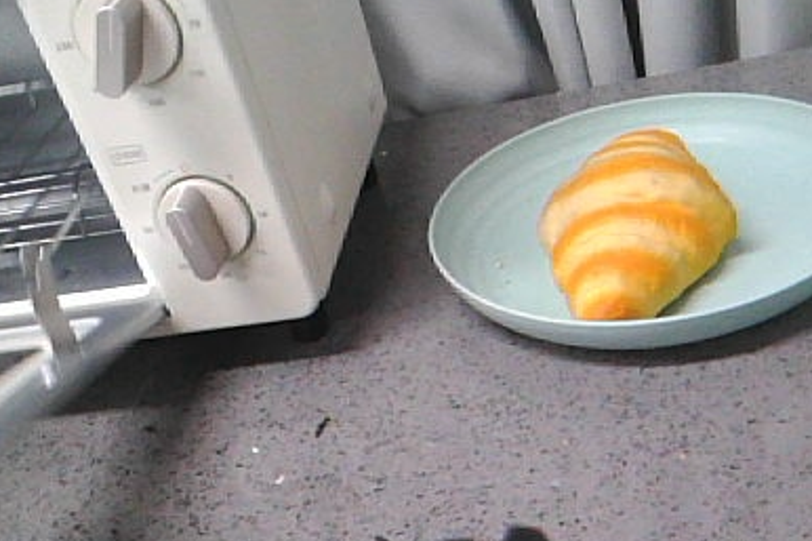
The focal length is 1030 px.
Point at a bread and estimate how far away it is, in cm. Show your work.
Pixel: (634, 228)
Endpoints: (562, 287), (703, 167)
Size in pixels = √((703 - 562)² + (287 - 167)²) = 185 px
True size ≈ 8.0 cm
Distance = focal length × true size / size in pixels = 1030 × 8.0 / 185 = 44.5 cm
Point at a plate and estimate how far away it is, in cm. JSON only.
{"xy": [806, 175], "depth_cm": 47.2}
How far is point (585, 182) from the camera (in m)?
0.437
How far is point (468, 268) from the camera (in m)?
0.466
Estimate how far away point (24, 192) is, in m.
0.534
